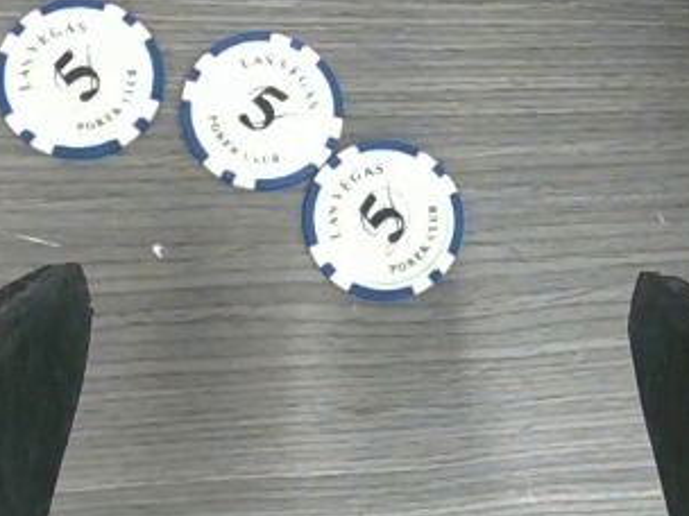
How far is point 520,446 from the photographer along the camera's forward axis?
24.3 centimetres

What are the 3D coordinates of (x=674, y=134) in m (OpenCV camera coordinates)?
(0.088, -0.033, 0.258)

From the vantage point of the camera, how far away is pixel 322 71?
244mm

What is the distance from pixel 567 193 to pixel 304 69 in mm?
75

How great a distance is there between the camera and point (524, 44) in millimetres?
255

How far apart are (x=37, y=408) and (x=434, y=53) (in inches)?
6.04

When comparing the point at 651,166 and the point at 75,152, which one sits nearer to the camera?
the point at 75,152

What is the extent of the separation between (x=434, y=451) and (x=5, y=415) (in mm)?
137

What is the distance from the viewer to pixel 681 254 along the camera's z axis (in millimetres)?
254

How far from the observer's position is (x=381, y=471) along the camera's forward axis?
0.238 m

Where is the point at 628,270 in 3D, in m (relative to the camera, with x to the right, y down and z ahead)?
(0.073, 0.003, 0.252)

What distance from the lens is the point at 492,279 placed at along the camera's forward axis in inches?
9.71

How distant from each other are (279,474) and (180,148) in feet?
0.267

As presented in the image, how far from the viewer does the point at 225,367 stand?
0.236m

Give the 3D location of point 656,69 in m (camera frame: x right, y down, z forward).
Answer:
(0.084, -0.051, 0.259)

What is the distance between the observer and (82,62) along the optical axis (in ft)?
0.776

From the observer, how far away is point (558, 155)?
0.253 meters

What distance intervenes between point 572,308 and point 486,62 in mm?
67
